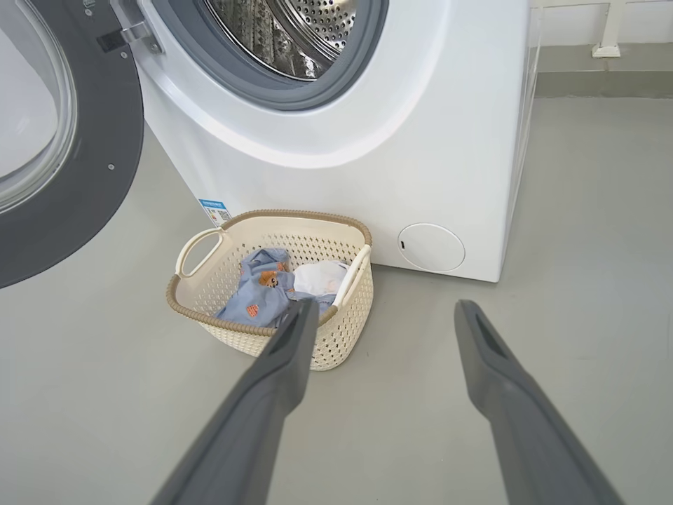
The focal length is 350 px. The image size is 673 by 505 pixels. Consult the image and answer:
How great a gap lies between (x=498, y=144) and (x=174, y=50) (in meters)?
0.446

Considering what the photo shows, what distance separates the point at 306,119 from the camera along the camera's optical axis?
19.01 inches

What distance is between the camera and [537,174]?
27.43 inches

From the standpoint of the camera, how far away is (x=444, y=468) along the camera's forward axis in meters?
0.387

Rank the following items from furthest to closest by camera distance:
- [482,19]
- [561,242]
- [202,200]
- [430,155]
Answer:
[202,200] > [561,242] > [430,155] > [482,19]

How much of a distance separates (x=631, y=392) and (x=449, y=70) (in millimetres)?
425

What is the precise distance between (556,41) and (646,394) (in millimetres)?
982

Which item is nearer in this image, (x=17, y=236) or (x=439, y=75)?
(x=439, y=75)

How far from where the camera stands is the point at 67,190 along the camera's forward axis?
0.476 meters

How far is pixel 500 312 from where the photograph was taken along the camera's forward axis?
503mm

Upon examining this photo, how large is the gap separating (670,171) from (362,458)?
0.762 metres

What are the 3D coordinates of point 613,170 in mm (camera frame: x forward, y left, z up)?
(649, -560, 166)

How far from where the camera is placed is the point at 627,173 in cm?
63.2

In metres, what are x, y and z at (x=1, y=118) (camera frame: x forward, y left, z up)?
(0.432, 0.389, 0.157)

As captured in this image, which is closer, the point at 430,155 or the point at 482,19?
the point at 482,19

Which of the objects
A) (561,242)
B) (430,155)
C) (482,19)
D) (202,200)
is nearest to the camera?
(482,19)

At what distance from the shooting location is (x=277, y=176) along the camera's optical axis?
56.4 cm

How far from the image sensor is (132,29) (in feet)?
1.555

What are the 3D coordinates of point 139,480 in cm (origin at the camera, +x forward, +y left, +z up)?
(48.1, 25.8, -29.9)

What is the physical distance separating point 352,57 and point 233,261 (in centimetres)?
38.9

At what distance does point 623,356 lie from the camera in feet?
1.340

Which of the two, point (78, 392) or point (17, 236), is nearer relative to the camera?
point (17, 236)

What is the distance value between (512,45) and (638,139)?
2.141 feet
